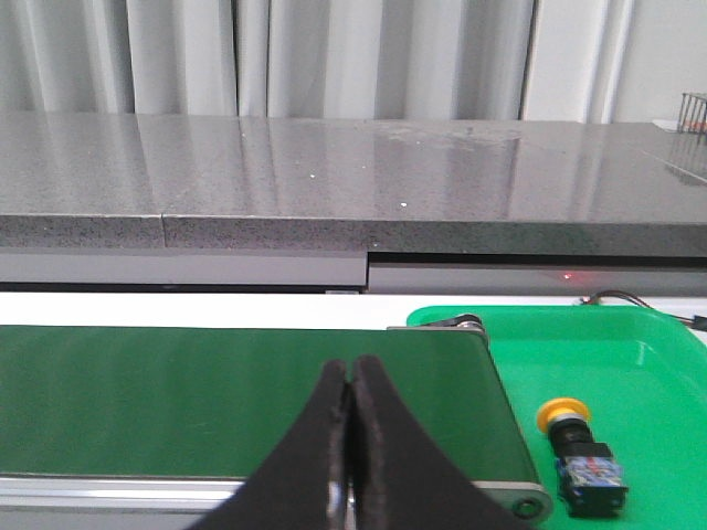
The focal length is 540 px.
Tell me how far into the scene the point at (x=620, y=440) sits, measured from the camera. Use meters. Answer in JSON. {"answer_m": 0.416}
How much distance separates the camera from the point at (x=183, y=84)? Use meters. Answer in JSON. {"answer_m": 1.160}
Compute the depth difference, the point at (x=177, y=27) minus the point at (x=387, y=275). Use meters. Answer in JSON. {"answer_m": 0.483}
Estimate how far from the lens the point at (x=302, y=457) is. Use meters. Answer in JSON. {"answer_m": 0.075}
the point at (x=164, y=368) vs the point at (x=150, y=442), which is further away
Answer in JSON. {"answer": "point at (x=164, y=368)"}
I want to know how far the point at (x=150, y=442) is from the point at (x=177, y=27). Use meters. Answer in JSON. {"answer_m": 1.009}
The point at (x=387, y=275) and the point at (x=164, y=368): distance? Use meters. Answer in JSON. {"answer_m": 0.311}
